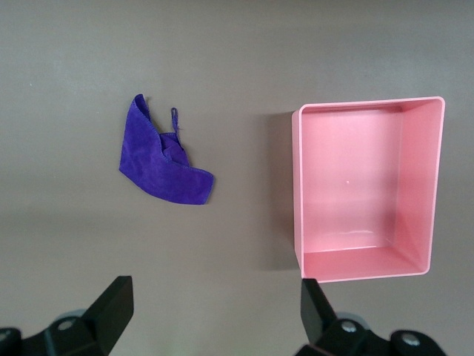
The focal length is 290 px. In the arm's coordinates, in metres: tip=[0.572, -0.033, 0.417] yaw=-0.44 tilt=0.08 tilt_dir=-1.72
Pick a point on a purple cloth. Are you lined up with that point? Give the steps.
Purple cloth: pixel (153, 161)
Going straight down, the gripper lands at: (226, 169)
Gap right in the picture: about -0.139 m
Gap up in the picture: about 0.021 m
Picture right, in the arm's axes = (cos(yaw), sin(yaw)) = (cos(-0.44), sin(-0.44)) = (0.905, -0.426)
Picture up, in the arm's axes = (-sin(yaw), cos(yaw)) = (0.426, 0.905)
Move = gap right * picture right + gap up * picture up = -0.139 * (0.905, -0.426) + 0.021 * (0.426, 0.905) = (-0.117, 0.078) m
New position = tip + move = (0.572, -0.033) + (-0.117, 0.078) = (0.455, 0.045) m
Length of the move = sqrt((-0.117)^2 + 0.078^2) = 0.141 m
Lined up (within 0.02 m)? 0.141 >= 0.02, so no
